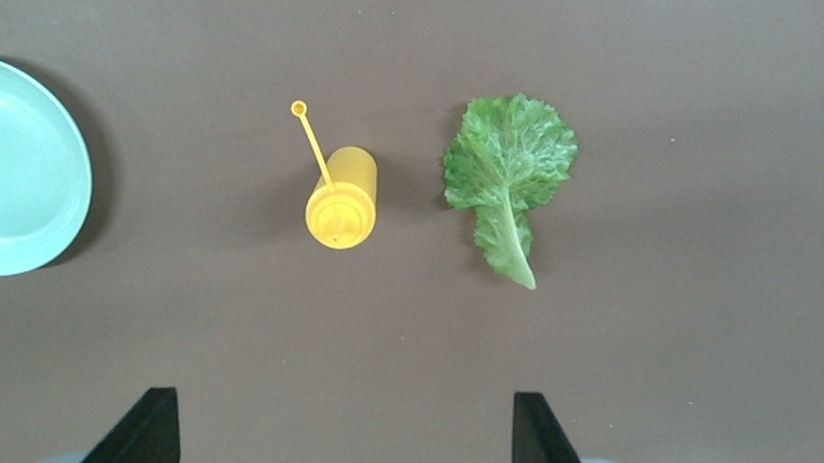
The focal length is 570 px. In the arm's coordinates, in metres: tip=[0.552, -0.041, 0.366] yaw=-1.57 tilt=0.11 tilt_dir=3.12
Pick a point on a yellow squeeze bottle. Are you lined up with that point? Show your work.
Yellow squeeze bottle: pixel (341, 208)
Going straight down, the gripper lands at: (369, 211)
Offset right in the image ≈ -0.018 m
Offset up in the image ≈ 0.003 m
Image right, in the arm's axes = (cos(yaw), sin(yaw)) = (cos(-1.57), sin(-1.57)) = (0.001, -1.000)
Image up, in the arm's axes = (-sin(yaw), cos(yaw)) = (1.000, 0.001)
Move = offset right × image right + offset up × image up = -0.018 × (0.001, -1.000) + 0.003 × (1.000, 0.001) = (0.003, 0.018) m
Target = tip + move = (0.552, -0.041) + (0.003, 0.018) = (0.555, -0.023) m
Length of the move = √(0.003² + 0.018²) = 0.018 m
Lined up (within 0.02 m)? 0.018 < 0.02, so yes
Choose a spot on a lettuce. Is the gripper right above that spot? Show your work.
Lettuce: pixel (507, 161)
Going straight down, the gripper lands at: (369, 211)
Offset right in the image ≈ 0.118 m
Offset up in the image ≈ 0.010 m
Image right, in the arm's axes = (cos(yaw), sin(yaw)) = (cos(-1.57), sin(-1.57)) = (0.001, -1.000)
Image up, in the arm's axes = (-sin(yaw), cos(yaw)) = (1.000, 0.001)
Move = offset right × image right + offset up × image up = 0.118 × (0.001, -1.000) + 0.010 × (1.000, 0.001) = (0.010, -0.118) m
Target = tip + move = (0.552, -0.041) + (0.010, -0.118) = (0.562, -0.159) m
Length of the move = √(0.010² + (-0.118)²) = 0.118 m
Lined up (within 0.02 m)? 0.118 ≥ 0.02, so no
